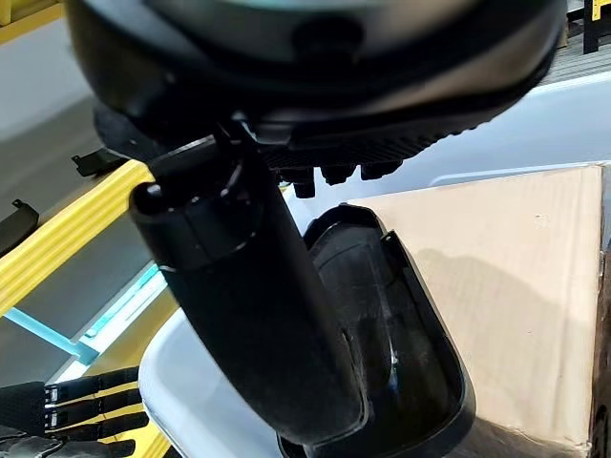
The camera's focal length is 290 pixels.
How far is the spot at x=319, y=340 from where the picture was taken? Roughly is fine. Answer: 7cm
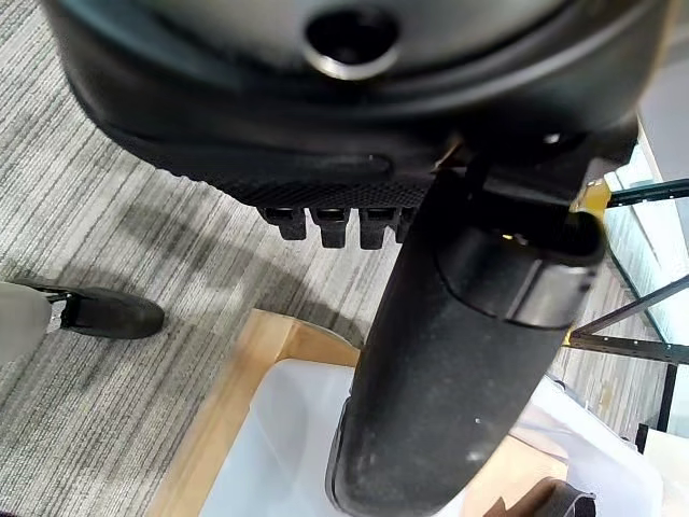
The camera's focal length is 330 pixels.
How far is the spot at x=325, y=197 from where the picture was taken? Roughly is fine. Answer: 9cm
